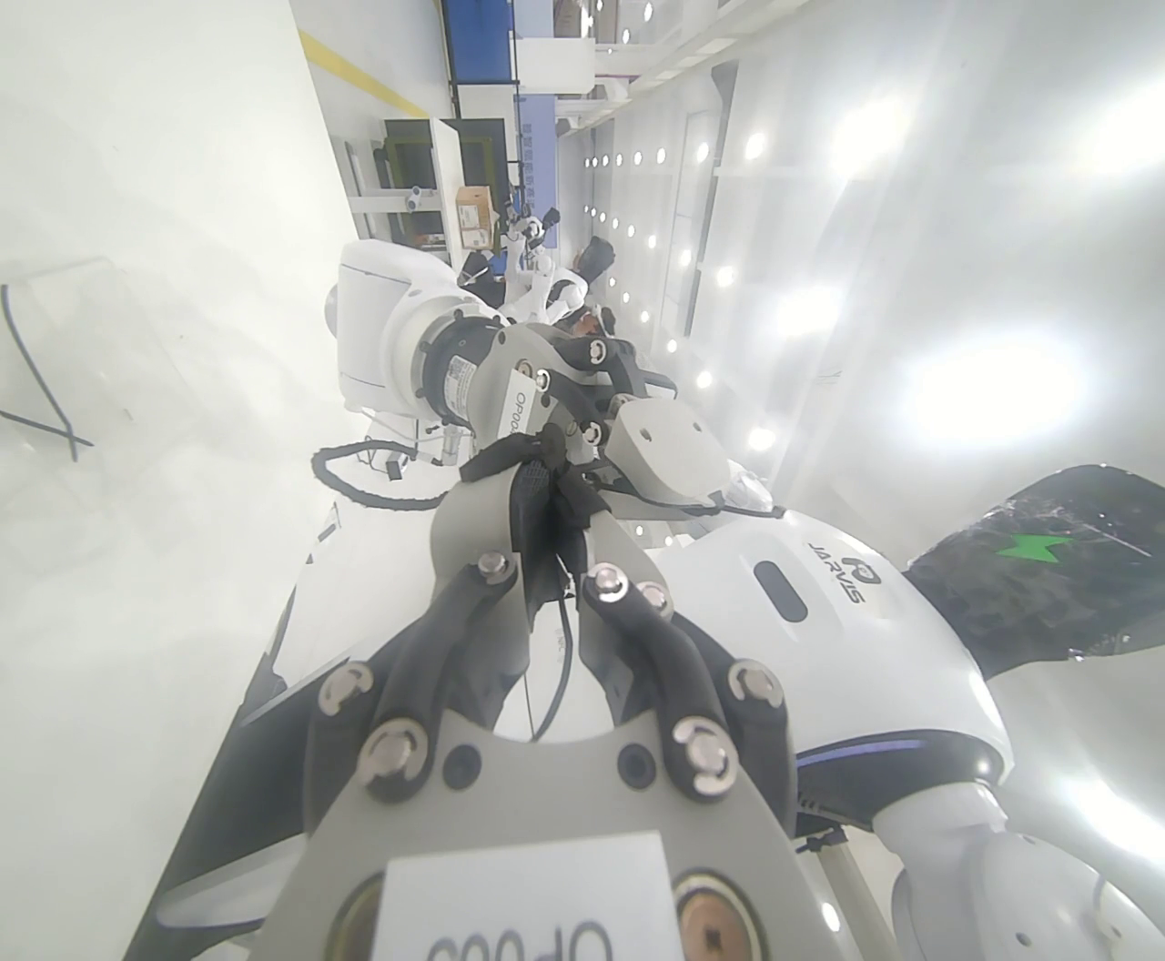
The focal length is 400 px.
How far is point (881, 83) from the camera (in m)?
3.317
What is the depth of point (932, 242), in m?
3.163
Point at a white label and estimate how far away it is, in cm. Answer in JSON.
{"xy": [592, 899], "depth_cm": 4.9}
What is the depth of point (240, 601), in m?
0.330
